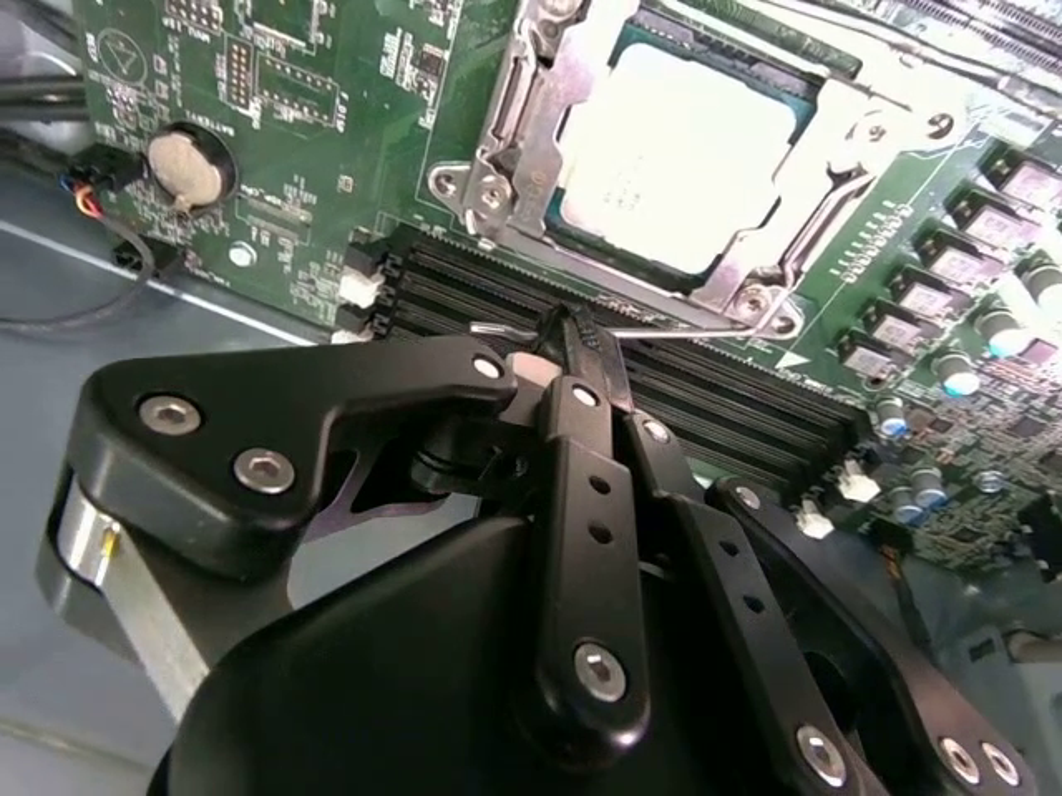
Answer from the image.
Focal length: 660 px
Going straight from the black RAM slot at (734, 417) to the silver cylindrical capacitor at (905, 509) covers 6.0 centimeters.
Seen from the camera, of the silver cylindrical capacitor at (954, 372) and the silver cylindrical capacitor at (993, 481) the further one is the silver cylindrical capacitor at (993, 481).
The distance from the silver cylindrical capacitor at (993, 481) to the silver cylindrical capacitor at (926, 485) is 2.0 centimeters.
